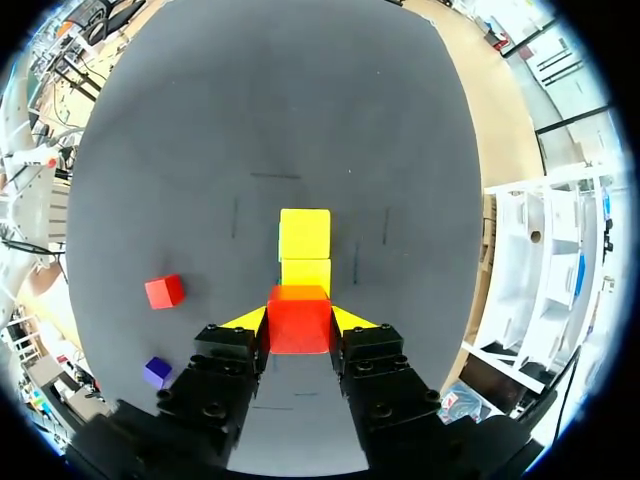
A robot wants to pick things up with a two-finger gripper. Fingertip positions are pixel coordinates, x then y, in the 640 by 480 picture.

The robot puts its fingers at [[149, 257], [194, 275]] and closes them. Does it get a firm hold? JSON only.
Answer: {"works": false, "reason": "slips"}

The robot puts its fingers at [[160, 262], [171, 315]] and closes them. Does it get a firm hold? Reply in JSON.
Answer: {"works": true}

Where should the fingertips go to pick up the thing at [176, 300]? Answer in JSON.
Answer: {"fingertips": [[162, 263], [177, 313]]}

